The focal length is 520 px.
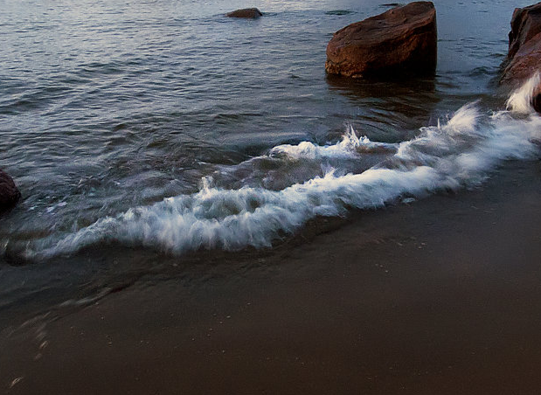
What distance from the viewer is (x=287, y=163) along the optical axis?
6.43m

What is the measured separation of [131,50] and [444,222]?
13208 millimetres

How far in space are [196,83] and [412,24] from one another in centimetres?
508

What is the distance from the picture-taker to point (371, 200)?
5.34 m

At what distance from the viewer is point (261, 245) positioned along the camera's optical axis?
4506 millimetres

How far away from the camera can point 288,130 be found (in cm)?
800

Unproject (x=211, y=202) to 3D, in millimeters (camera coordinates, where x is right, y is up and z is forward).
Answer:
(-604, -45, 5233)

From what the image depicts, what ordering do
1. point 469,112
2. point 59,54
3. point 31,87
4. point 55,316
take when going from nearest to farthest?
point 55,316, point 469,112, point 31,87, point 59,54

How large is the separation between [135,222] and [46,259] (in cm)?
87

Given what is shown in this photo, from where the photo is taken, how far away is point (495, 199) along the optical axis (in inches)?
212

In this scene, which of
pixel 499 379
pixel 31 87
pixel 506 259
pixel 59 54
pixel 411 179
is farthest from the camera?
pixel 59 54

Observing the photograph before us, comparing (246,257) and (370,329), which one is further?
(246,257)

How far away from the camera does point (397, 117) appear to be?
8.83 metres

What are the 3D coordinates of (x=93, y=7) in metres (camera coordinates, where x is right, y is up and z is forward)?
(-10.93, 11.70, 30.70)

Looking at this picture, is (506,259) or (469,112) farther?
(469,112)

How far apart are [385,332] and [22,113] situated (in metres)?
7.84

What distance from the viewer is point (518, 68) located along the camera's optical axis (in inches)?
375

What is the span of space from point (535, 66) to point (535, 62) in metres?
0.17

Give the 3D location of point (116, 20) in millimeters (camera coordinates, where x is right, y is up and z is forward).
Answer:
(-7297, 8389, 23735)

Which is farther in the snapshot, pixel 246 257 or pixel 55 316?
pixel 246 257

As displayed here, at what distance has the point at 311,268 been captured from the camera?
4.14 meters

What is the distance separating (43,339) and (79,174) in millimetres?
3191

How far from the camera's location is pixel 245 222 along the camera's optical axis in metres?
4.84
